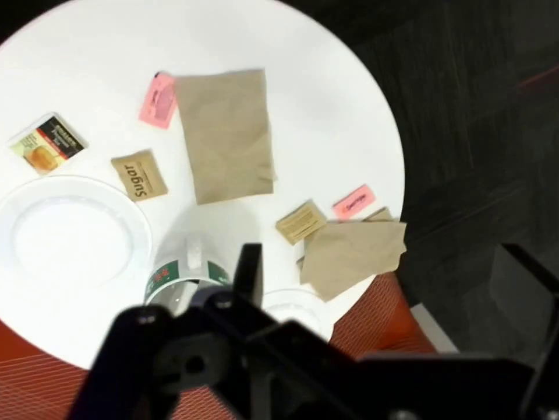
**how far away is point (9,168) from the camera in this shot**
It's roughly 19.9 inches from the lens.

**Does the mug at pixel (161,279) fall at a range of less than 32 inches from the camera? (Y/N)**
Y.

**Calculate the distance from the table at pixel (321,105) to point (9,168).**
About 15.0 inches, straight-line.

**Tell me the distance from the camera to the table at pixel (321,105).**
Close to 22.2 inches.

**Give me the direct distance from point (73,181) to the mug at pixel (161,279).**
Somewhere around 6.2 inches.

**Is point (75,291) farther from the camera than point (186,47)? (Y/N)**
Y.

